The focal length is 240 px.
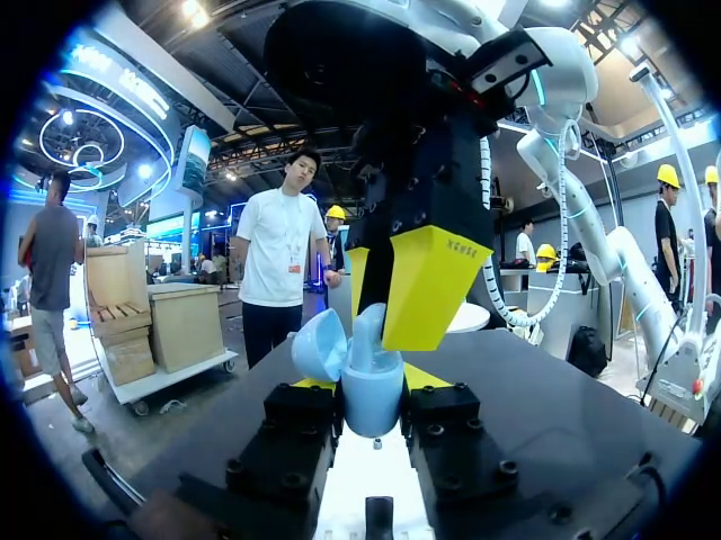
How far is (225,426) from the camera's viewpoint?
0.226 meters

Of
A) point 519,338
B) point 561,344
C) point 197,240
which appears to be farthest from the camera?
point 197,240

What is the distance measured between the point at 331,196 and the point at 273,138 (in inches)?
89.80

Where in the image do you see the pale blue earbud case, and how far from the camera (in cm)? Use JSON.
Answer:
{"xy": [372, 396], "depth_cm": 7.3}

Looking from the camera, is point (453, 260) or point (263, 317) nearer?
point (453, 260)

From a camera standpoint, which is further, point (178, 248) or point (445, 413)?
point (178, 248)

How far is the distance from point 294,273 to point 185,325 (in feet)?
2.949

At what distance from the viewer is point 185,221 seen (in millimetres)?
2545

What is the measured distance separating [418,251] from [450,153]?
32 millimetres

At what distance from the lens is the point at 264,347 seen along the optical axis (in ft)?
3.733

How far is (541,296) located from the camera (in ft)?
5.664

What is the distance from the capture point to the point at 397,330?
0.068m

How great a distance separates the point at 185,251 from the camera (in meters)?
2.494

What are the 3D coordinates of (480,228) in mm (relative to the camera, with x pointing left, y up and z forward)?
(-32, 13, 63)

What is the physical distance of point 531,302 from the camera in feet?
6.077

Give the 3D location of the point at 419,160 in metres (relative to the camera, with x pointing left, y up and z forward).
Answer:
(-0.016, 0.039, 0.073)

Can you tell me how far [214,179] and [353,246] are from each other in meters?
7.184

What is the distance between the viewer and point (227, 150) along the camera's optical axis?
16.123 ft
